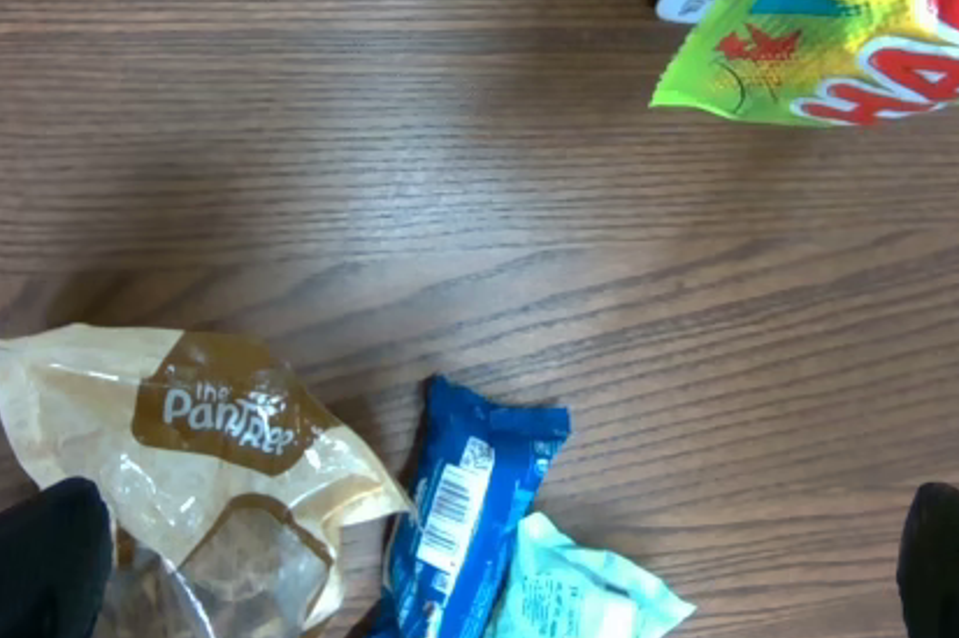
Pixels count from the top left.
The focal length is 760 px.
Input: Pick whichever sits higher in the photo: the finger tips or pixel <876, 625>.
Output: the finger tips
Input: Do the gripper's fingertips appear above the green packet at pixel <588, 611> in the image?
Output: yes
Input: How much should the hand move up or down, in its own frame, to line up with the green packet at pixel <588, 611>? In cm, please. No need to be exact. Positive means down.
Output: 17
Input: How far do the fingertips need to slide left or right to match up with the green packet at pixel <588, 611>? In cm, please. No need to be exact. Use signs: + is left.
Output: -4
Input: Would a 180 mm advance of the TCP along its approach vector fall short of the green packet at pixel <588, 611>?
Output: no
